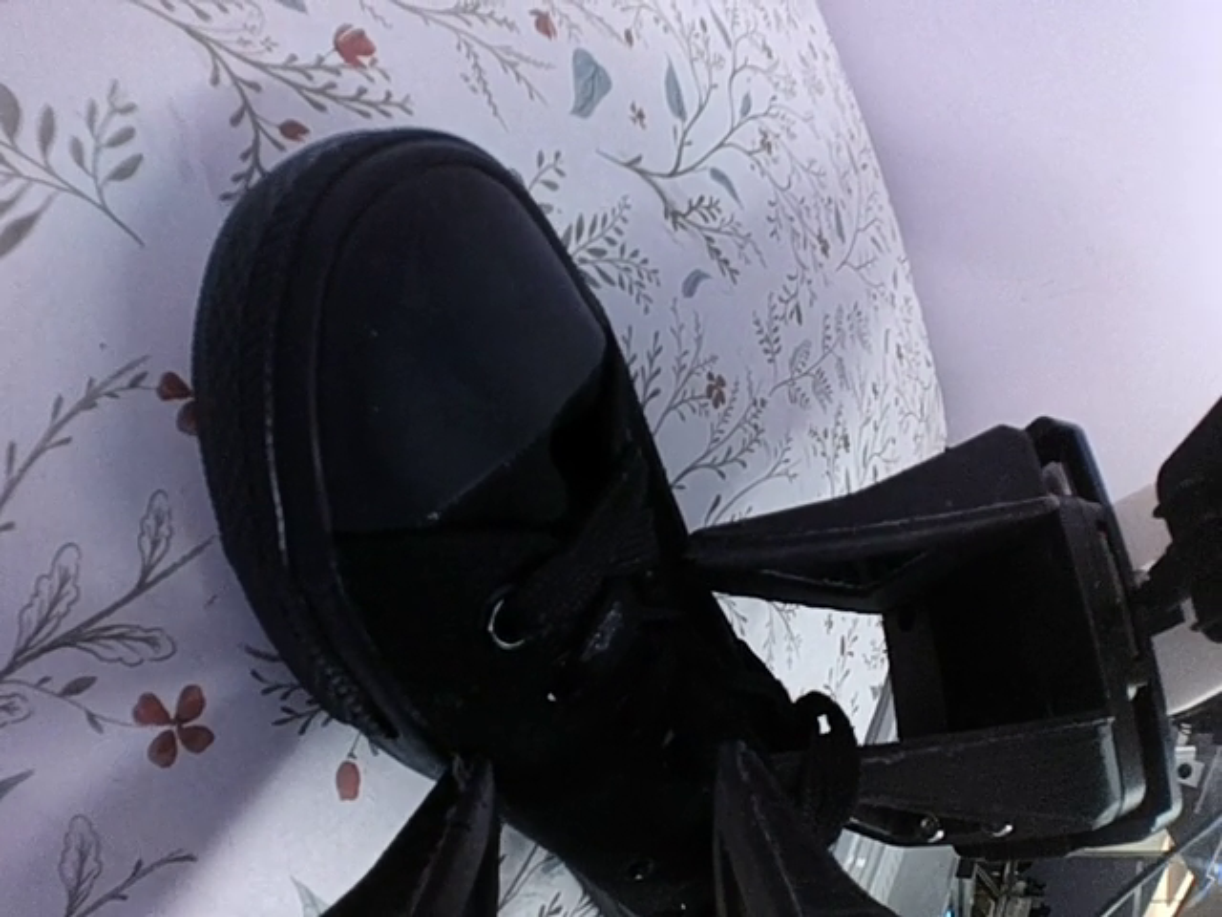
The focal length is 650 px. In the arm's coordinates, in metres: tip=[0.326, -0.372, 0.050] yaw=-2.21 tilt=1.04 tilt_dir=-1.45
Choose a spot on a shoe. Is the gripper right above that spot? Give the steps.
Shoe: pixel (455, 539)
Spot straight below the gripper: (588, 774)
Offset right in the picture ≈ -0.027 m
Offset up in the picture ≈ 0.038 m
Picture right, in the arm's axes = (cos(yaw), sin(yaw)) = (cos(-2.21), sin(-2.21)) = (-0.597, -0.803)
Picture up, in the arm's axes = (-sin(yaw), cos(yaw)) = (0.803, -0.597)
Move = offset right × picture right + offset up × picture up = -0.027 × (-0.597, -0.803) + 0.038 × (0.803, -0.597) = (0.047, -0.001) m
Target = tip + move = (0.326, -0.372) + (0.047, -0.001) = (0.373, -0.373) m
Distance to move = √(0.047² + (-0.001)²) = 0.047 m
Lined up (within 0.02 m)? 0.047 ≥ 0.02, so no
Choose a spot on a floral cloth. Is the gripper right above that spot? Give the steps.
Floral cloth: pixel (690, 142)
Spot straight below the gripper: (588, 774)
Offset right in the picture ≈ 0.106 m
Offset up in the picture ≈ 0.199 m
Picture right, in the arm's axes = (cos(yaw), sin(yaw)) = (cos(-2.21), sin(-2.21)) = (-0.597, -0.803)
Picture up, in the arm's axes = (-sin(yaw), cos(yaw)) = (0.803, -0.597)
Move = offset right × picture right + offset up × picture up = 0.106 × (-0.597, -0.803) + 0.199 × (0.803, -0.597) = (0.097, -0.204) m
Target = tip + move = (0.326, -0.372) + (0.097, -0.204) = (0.423, -0.576) m
Distance to move = √(0.097² + (-0.204)²) = 0.226 m
Lined up (within 0.02 m)? 0.226 ≥ 0.02, so no
